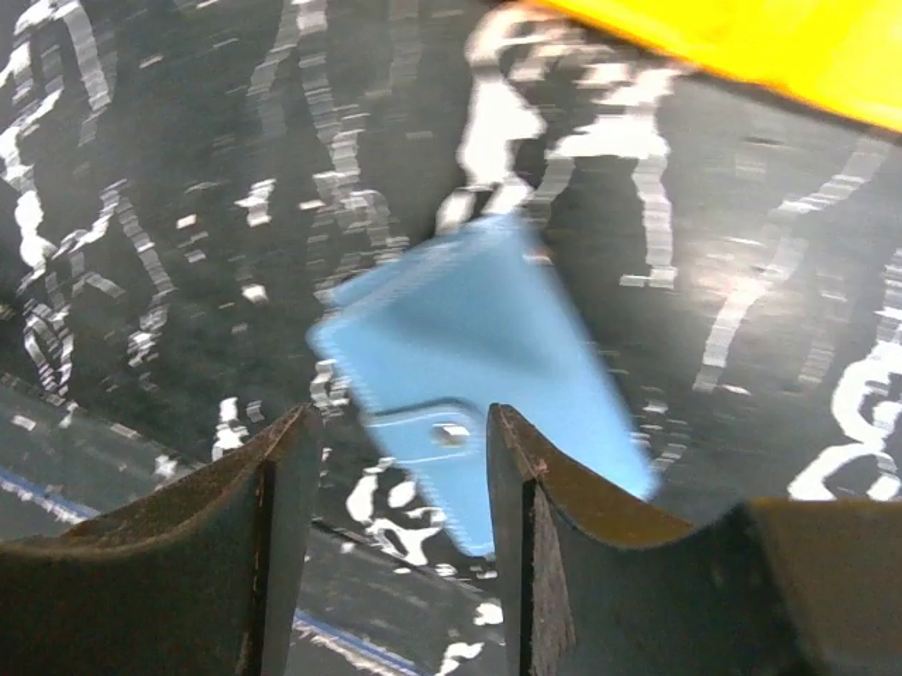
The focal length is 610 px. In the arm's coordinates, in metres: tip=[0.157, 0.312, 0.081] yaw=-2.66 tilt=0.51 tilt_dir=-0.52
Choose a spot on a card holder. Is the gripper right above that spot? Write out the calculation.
Card holder: pixel (454, 337)
Spot straight below the gripper: (447, 339)
Gap right in the picture: about 0.002 m
Gap up in the picture: about 0.001 m
Picture right, in the arm's axes = (cos(yaw), sin(yaw)) = (cos(-2.66), sin(-2.66)) = (-0.886, -0.463)
Picture up, in the arm's axes = (-sin(yaw), cos(yaw)) = (0.463, -0.886)
Move = gap right * picture right + gap up * picture up = 0.002 * (-0.886, -0.463) + 0.001 * (0.463, -0.886) = (-0.001, -0.002) m
Target = tip + move = (0.157, 0.312) + (-0.001, -0.002) = (0.156, 0.310) m
Length of the move = sqrt((-0.001)^2 + (-0.002)^2) = 0.002 m
Lined up (within 0.02 m)? 0.002 < 0.02, so yes
